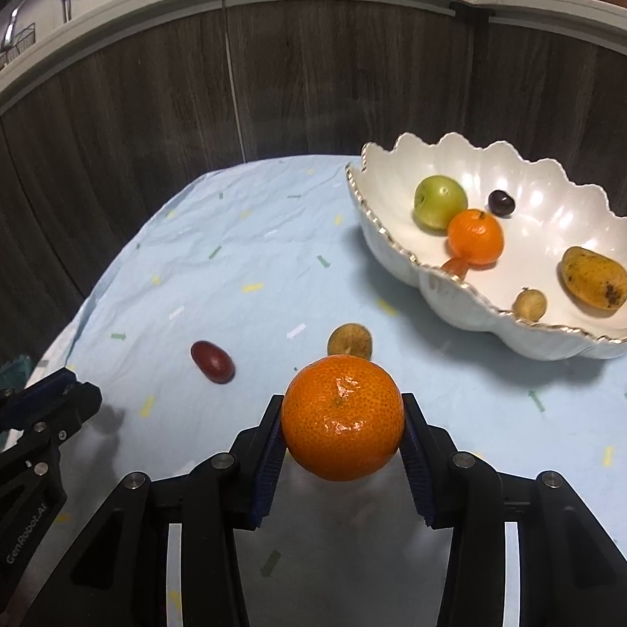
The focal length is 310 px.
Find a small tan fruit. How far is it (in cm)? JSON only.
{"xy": [350, 339], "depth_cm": 16.9}
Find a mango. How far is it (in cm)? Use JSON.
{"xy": [597, 280], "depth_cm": 17.2}
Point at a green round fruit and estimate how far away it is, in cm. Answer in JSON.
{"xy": [441, 198], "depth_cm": 22.9}
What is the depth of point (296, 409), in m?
0.096
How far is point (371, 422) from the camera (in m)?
0.092
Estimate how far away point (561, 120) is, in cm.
30.7
